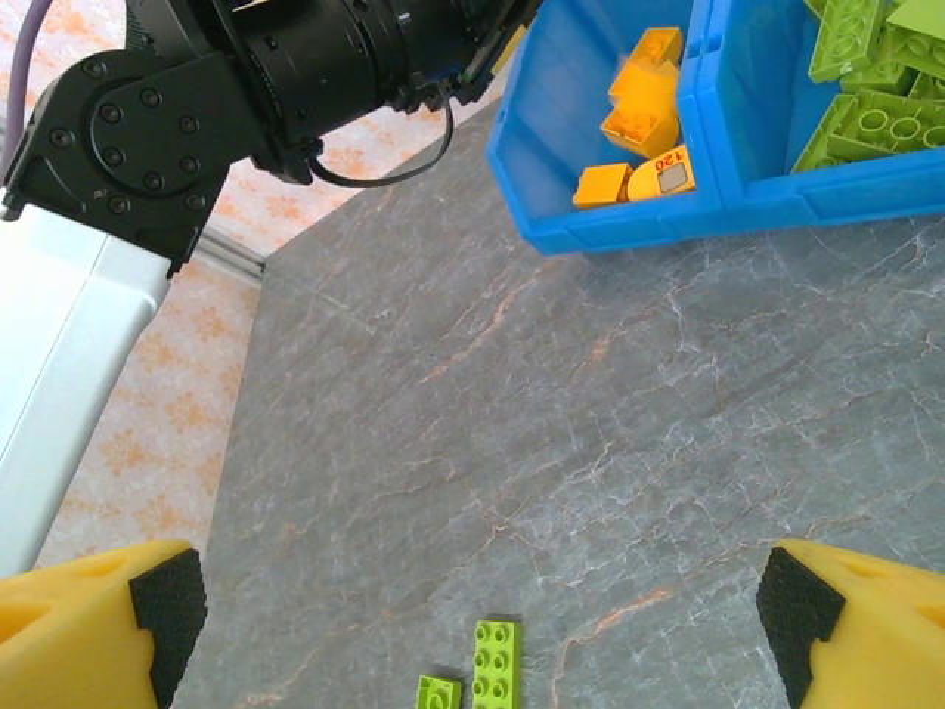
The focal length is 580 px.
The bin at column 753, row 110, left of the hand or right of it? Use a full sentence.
Aligning the TCP with the bin at column 753, row 110 requires a shift to the right.
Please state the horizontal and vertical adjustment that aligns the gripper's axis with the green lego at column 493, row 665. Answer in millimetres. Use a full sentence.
To center the green lego at column 493, row 665 on the tool axis, the gripper moves 9 mm to the right and 272 mm down.
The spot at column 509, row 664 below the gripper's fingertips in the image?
Yes.
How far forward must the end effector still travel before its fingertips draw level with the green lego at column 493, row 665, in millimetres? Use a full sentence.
Moving straight along its axis, the tool tip reaches the level of the green lego at column 493, row 665 after 175 mm.
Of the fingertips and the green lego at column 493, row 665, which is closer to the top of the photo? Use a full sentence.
The fingertips are closer to the top edge than the green lego at column 493, row 665.
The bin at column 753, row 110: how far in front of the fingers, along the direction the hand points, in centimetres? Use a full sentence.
To be level with the bin at column 753, row 110, the gripper must still advance 29.4 cm.
